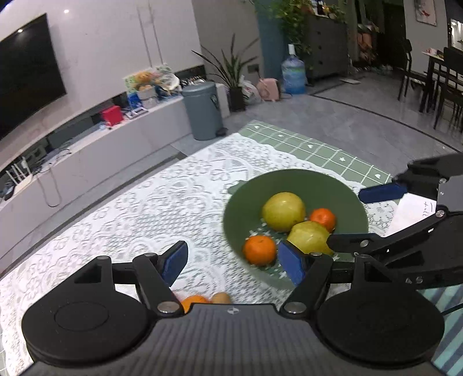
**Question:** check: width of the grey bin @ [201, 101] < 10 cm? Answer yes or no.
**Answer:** no

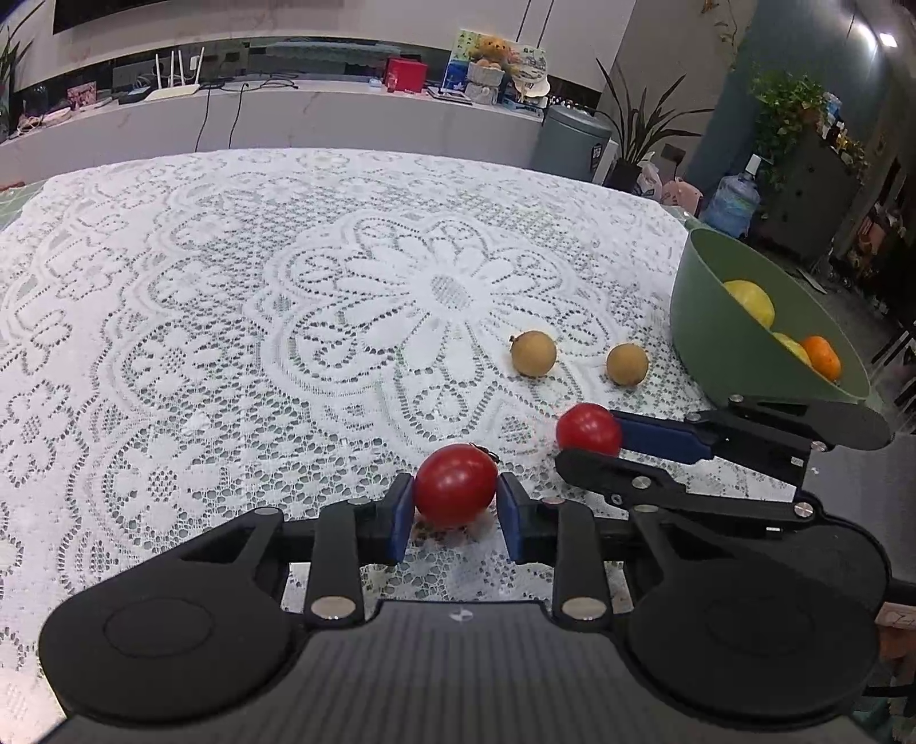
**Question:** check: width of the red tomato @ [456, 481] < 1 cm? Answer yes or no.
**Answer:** no

